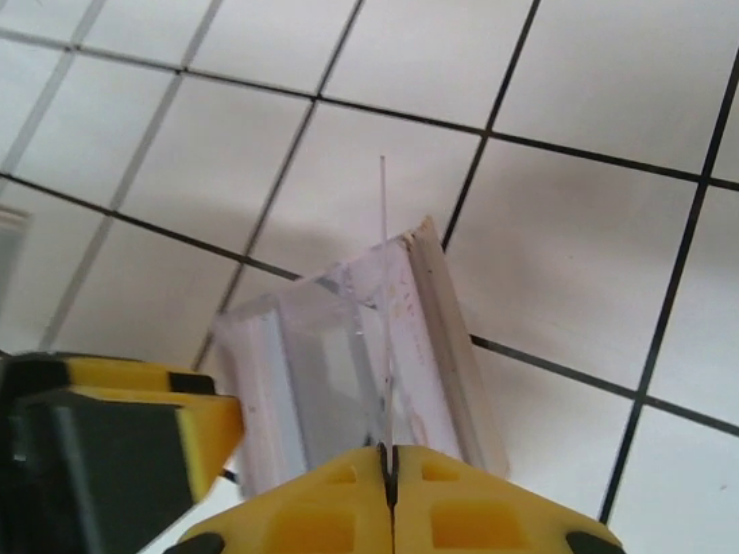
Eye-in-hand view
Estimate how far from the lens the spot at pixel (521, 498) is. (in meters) 0.070
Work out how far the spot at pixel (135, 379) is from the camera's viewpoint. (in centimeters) 22.8
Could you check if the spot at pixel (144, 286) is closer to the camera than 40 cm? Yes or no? Yes.
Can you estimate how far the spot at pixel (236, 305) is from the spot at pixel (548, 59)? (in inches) 8.0
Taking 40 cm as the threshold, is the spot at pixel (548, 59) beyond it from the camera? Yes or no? No.
